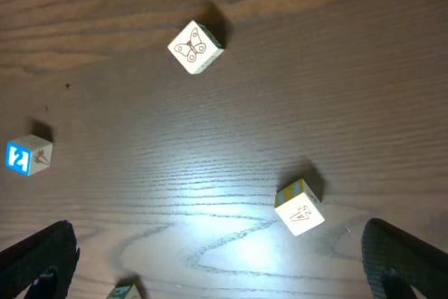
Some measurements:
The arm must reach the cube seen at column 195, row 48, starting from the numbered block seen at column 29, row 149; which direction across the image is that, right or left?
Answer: right
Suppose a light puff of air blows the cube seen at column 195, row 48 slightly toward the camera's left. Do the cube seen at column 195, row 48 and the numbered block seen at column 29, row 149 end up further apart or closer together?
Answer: closer together
